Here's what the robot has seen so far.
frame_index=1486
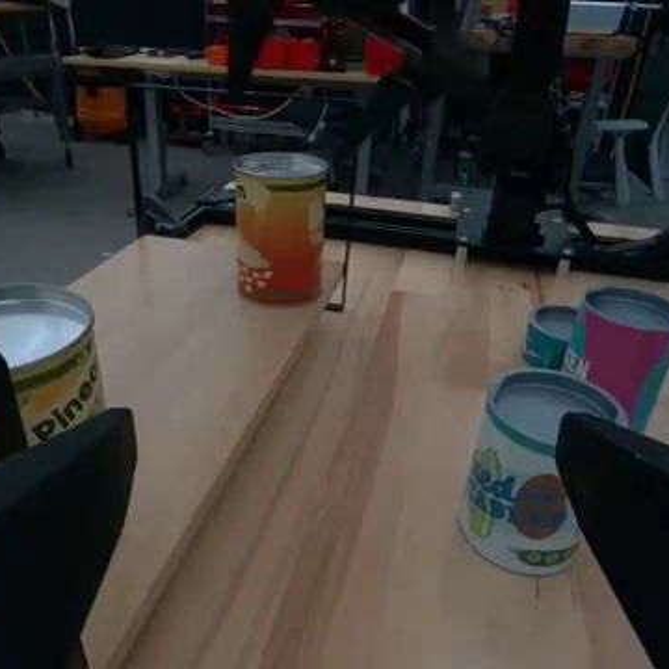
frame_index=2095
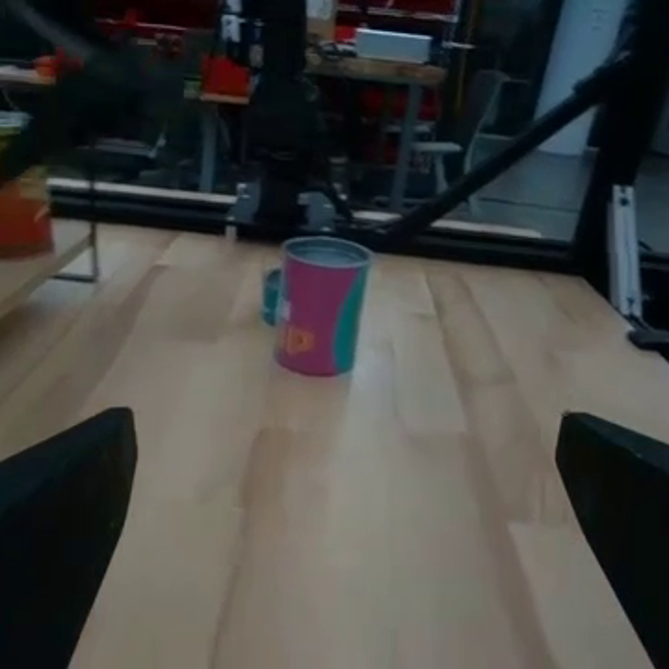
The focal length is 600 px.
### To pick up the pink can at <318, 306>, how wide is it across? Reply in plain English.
Around 55 mm, I'd say.

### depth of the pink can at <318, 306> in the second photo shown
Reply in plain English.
I'd estimate 406 mm.

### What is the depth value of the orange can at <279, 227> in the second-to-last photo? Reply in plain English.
433 mm.

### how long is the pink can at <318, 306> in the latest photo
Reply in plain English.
99 mm or so.

